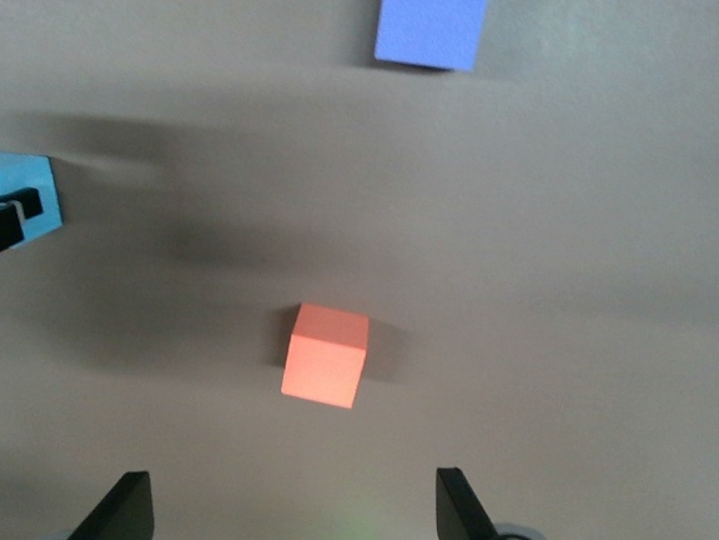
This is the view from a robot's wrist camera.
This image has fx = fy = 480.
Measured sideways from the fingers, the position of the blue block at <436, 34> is 7.7 cm right.
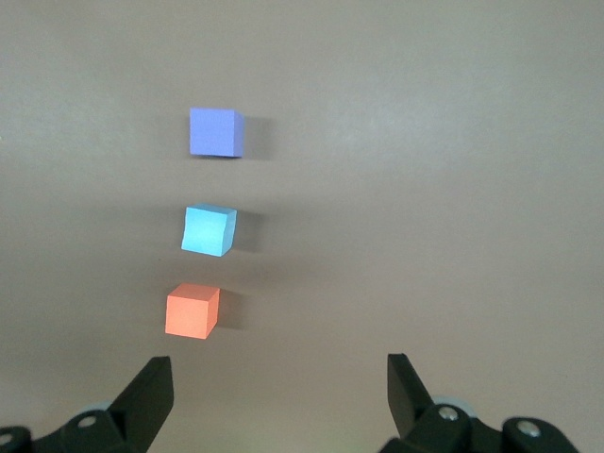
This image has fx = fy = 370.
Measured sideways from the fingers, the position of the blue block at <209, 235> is 11.8 cm left.
